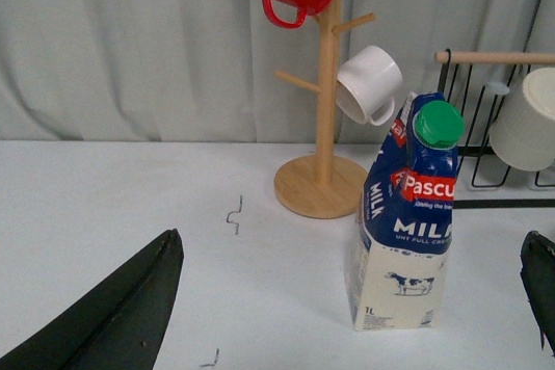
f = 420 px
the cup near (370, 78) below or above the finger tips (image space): above
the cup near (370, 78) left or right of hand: right
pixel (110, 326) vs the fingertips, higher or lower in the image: lower
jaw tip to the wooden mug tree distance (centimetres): 42.1
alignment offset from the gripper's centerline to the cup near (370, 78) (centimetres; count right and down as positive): (6.3, 9.7)
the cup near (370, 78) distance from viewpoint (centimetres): 46.5
